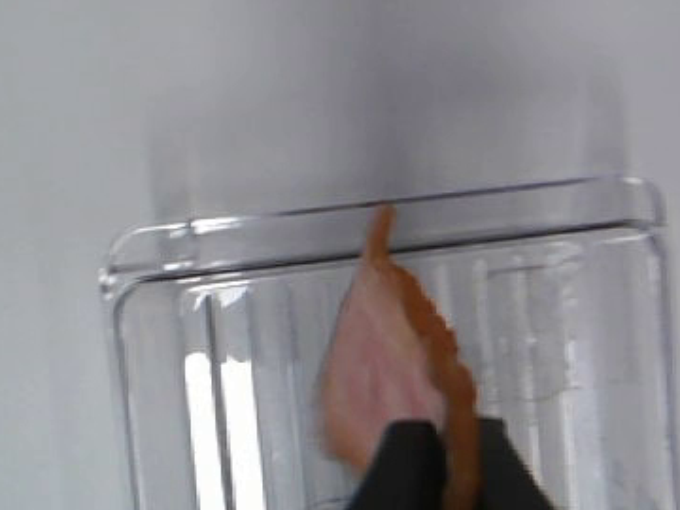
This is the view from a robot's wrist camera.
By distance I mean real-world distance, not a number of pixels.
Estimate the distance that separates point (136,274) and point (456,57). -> around 10.8 cm
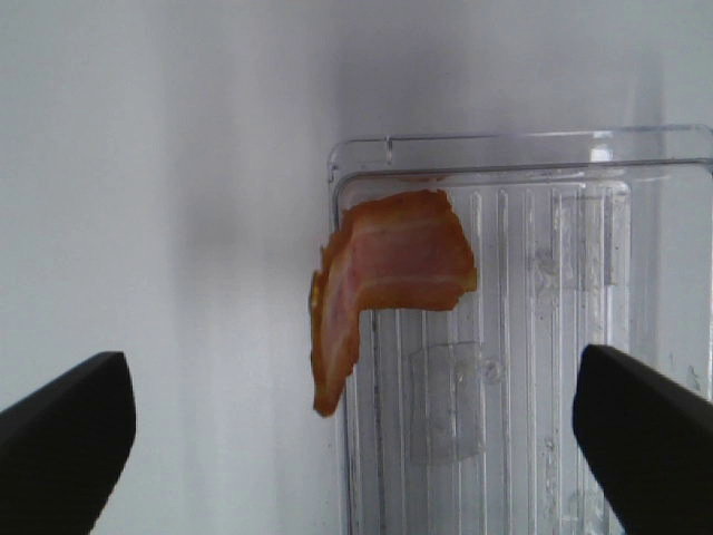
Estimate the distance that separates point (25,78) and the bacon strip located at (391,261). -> around 16.0 cm
